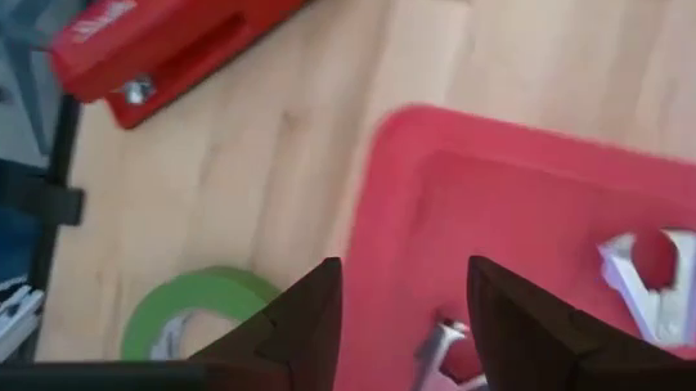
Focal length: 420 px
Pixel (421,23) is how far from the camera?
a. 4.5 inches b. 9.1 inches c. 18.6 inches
b
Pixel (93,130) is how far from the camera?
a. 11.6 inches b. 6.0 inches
a
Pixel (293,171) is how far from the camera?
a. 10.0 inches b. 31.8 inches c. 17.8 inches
a
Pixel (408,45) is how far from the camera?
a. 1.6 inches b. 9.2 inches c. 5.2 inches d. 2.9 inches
b
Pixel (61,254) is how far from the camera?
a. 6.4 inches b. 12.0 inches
b
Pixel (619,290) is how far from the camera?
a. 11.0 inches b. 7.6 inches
b
